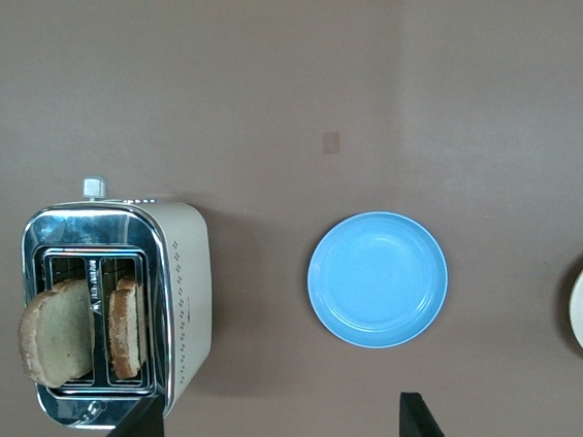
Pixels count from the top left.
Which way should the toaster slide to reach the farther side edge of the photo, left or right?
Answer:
right
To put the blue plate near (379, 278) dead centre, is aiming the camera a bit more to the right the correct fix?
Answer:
yes
